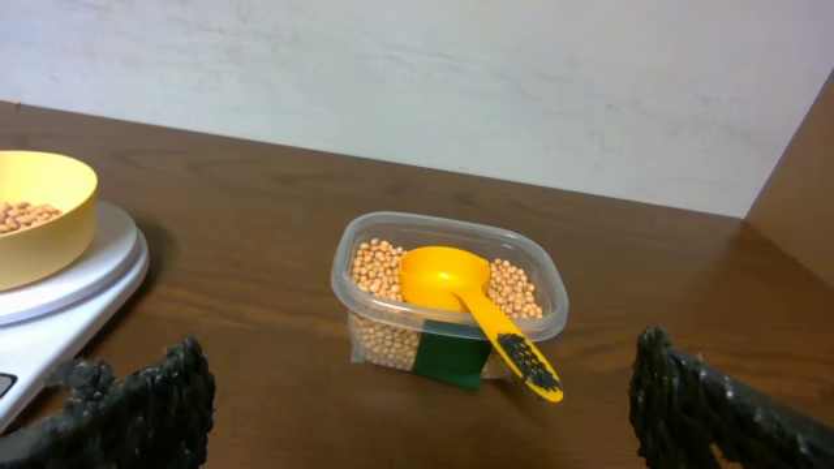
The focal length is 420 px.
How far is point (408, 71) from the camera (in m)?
0.558
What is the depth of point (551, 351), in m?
0.350
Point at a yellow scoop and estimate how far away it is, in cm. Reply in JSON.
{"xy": [445, 274], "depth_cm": 30.6}
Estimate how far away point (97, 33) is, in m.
0.528
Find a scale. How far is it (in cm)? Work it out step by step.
Location: (56, 310)
Edges: (25, 285), (85, 343)
Apparent span = sqrt((85 - 25)^2 + (343 - 285)^2) = 83 px
Actual span ≈ 5.1 cm
Depth = focal length * actual span / apparent span = 420 * 5.1 / 83 = 25.8 cm
